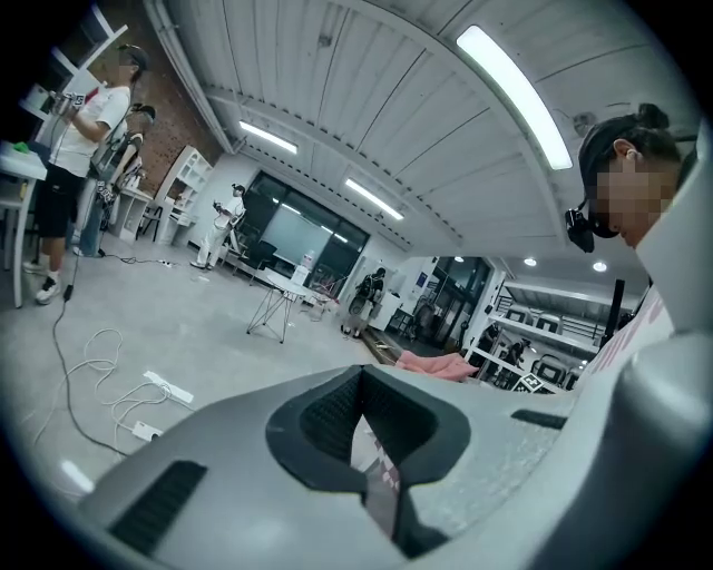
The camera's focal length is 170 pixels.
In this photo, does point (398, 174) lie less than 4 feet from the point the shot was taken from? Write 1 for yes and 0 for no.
0
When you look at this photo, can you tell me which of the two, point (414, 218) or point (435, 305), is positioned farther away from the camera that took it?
point (435, 305)
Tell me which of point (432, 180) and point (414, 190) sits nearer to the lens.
point (432, 180)
